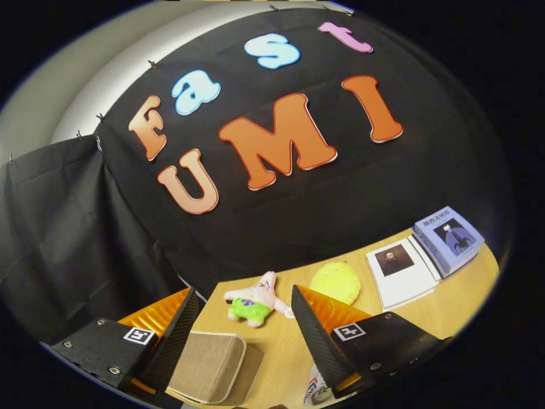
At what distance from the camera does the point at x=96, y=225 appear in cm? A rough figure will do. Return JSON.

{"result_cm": 66}

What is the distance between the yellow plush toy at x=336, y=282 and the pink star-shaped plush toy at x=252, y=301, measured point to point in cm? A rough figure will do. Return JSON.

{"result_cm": 26}

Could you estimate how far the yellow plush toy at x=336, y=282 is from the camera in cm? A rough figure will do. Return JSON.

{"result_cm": 46}

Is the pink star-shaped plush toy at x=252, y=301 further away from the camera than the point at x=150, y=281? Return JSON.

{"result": false}

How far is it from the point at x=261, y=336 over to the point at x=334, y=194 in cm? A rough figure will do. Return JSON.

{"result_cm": 63}

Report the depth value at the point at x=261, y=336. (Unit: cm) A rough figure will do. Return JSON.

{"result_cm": 45}

